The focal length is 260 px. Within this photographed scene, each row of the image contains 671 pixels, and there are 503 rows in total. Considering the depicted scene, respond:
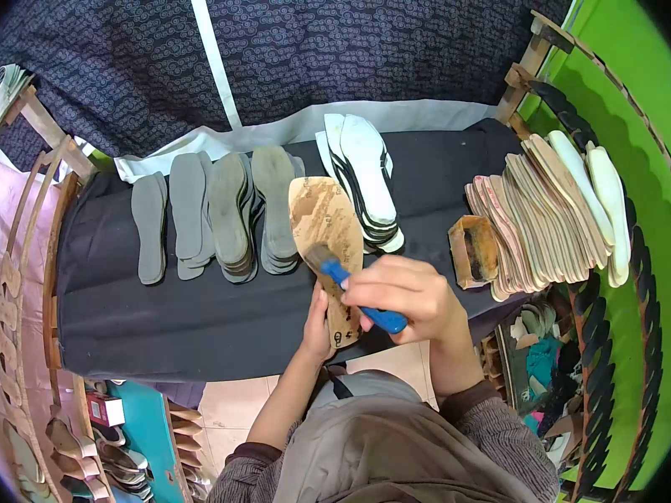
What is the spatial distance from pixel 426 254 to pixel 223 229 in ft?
1.197

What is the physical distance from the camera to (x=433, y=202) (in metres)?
0.548

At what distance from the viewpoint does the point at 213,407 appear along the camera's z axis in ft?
3.604

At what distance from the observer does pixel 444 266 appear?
46.2 cm

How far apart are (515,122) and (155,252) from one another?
45.73 inches

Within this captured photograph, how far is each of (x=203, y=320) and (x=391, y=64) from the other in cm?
75.4

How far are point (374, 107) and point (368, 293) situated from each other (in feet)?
2.405

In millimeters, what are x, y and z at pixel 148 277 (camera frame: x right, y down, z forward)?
(-359, 51, 401)

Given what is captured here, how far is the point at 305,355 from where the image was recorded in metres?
0.340

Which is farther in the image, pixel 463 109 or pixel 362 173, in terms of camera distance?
pixel 463 109

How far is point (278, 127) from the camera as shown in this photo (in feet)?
2.187

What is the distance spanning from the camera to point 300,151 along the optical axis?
0.527 meters

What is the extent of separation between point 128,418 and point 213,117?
3.203ft

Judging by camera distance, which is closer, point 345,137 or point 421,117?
point 345,137

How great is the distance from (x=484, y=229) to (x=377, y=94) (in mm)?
495

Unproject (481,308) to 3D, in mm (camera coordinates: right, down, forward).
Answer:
(302, 117, 462)

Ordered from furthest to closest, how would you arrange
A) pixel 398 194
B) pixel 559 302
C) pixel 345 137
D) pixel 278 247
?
pixel 559 302 → pixel 398 194 → pixel 345 137 → pixel 278 247

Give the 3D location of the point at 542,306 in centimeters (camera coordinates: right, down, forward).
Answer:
(70.2, 18.7, 65.3)

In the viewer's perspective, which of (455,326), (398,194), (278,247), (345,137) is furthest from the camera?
(398,194)

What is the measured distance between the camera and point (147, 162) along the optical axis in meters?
0.555

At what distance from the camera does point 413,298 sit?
0.187 meters

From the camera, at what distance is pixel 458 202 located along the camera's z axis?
1.733ft

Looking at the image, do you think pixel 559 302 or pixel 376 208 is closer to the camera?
pixel 376 208
